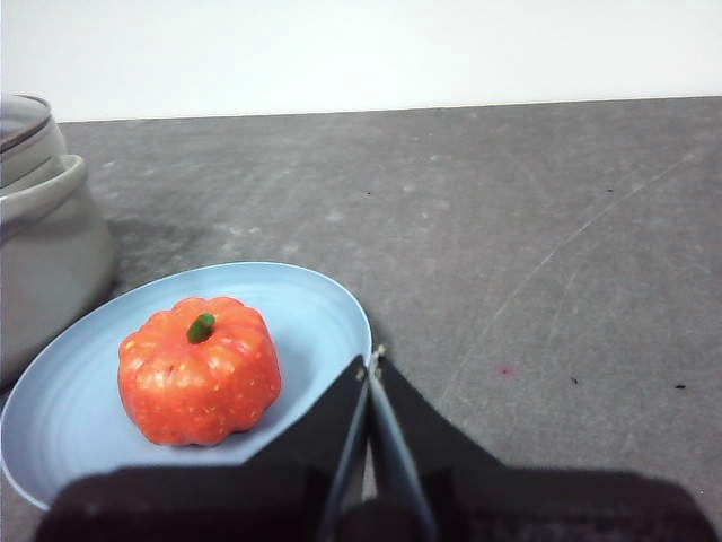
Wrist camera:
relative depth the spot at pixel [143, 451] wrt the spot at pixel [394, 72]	-45 centimeters.
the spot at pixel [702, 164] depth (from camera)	48 centimeters.
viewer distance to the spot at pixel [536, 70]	68 centimeters.
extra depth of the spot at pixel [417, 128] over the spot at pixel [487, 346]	36 centimeters.
